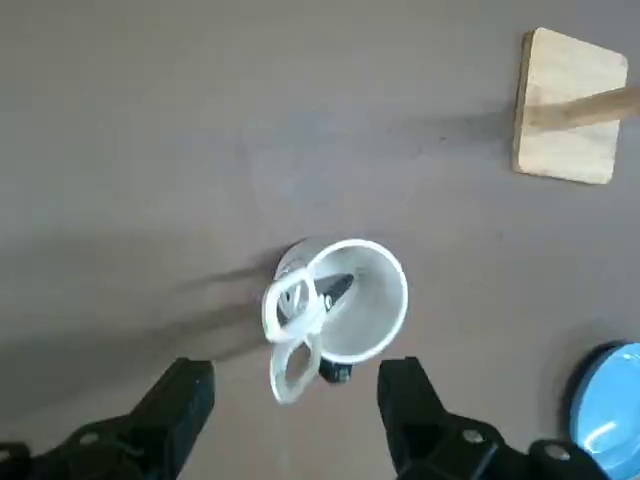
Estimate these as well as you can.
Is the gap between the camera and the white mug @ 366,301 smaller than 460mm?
Yep
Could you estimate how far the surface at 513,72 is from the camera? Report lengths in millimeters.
Around 436mm.
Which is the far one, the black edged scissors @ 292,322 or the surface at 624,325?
It's the surface at 624,325.
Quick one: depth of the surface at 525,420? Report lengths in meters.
Around 0.49m.
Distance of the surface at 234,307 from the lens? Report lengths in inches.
Estimated at 14in.
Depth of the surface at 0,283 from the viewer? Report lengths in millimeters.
The camera is 290mm from the surface at 0,283.
